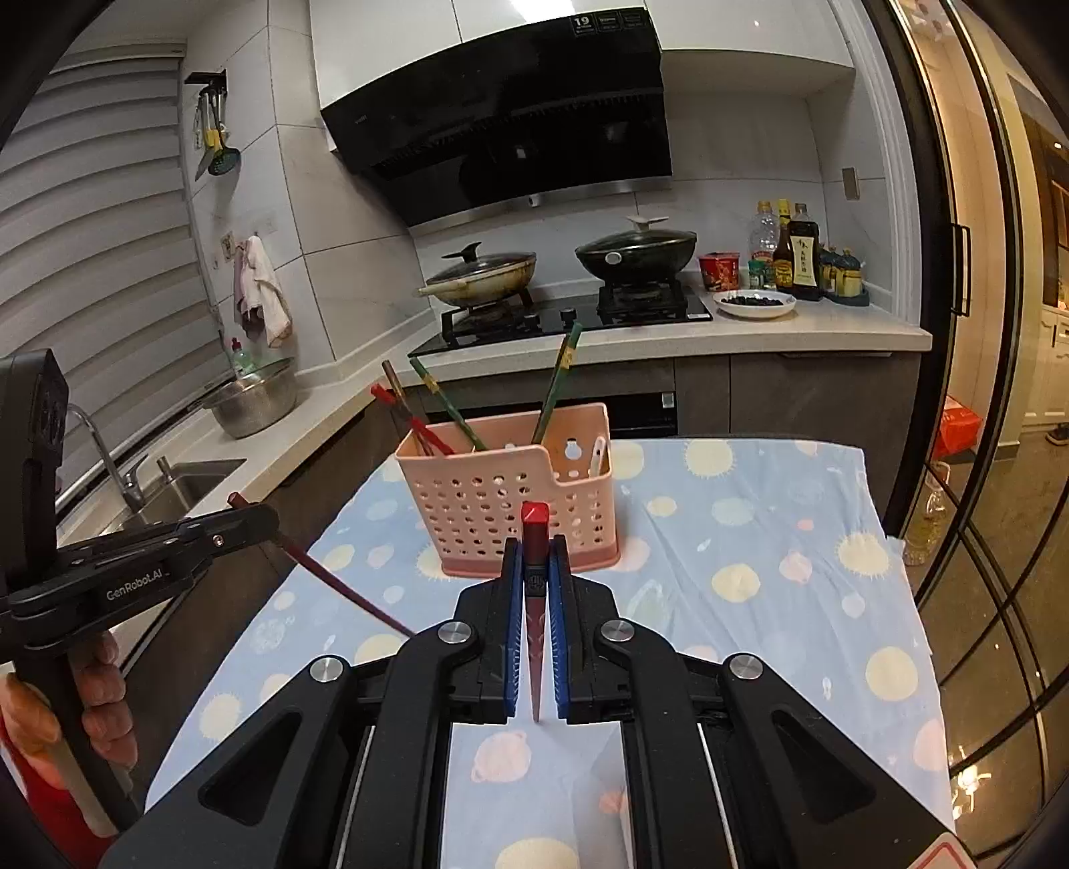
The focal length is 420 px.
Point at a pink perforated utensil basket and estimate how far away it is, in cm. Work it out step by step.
Position in the image: (469, 496)
Opposite edges: (418, 505), (611, 484)
Size in the image = √((611 − 418)² + (505 − 484)²) = 194 px
Real size ≈ 17.7 cm
Depth = focal length × real size ÷ size in the image = 420 × 17.7 ÷ 194 = 38.3 cm
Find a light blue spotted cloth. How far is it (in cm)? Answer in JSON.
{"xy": [759, 547], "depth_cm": 35.8}
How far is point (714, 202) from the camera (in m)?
1.050
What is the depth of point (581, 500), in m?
0.350
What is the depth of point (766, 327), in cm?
73.1
